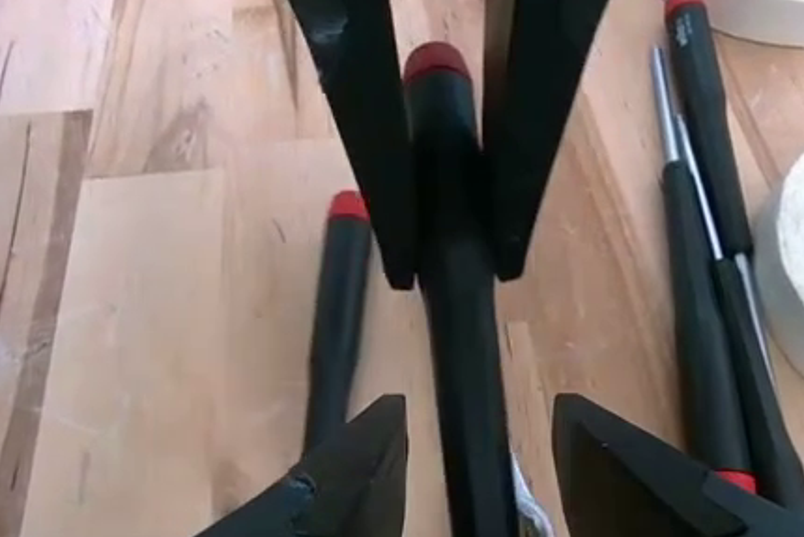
fingertip distance (the screwdriver at [715, 431]) = 7.0 cm
